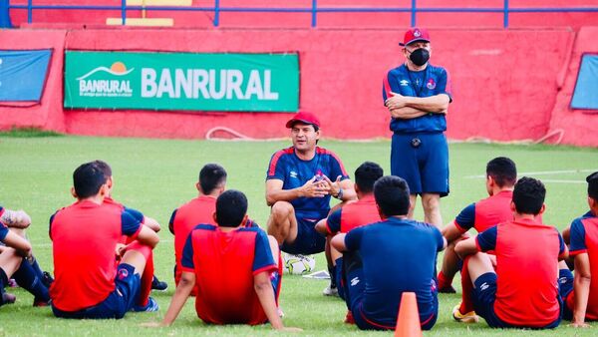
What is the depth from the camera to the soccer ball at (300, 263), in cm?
2101.6
